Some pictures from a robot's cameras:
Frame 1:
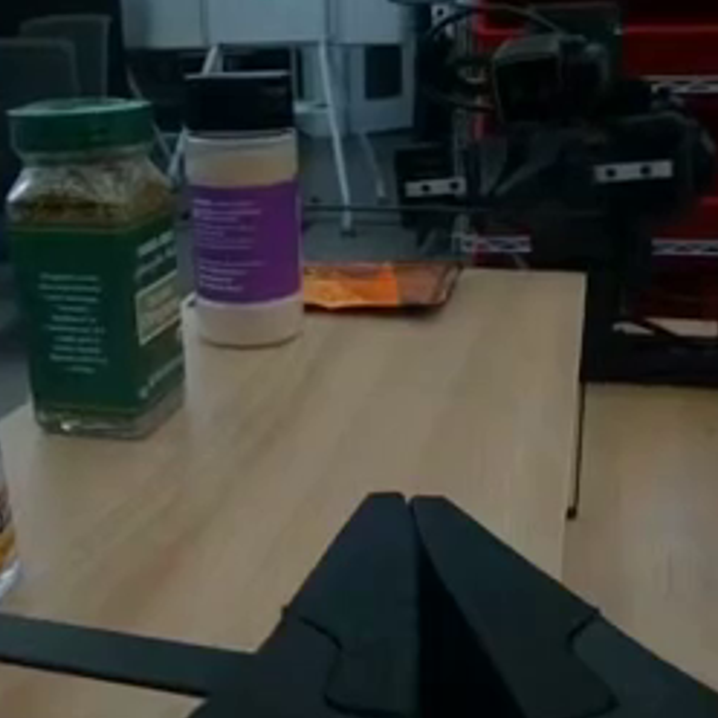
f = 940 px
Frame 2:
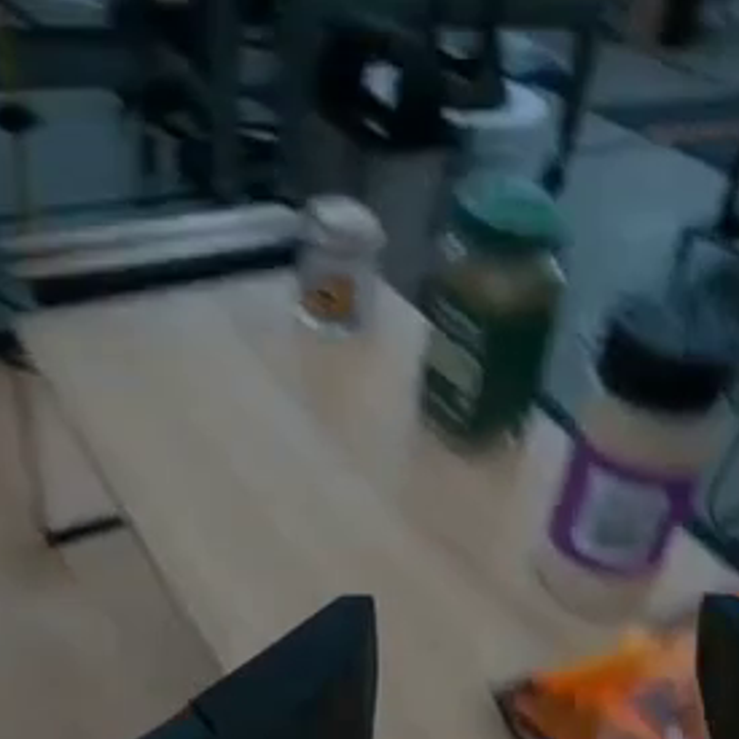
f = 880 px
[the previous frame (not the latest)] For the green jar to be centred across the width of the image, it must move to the right.
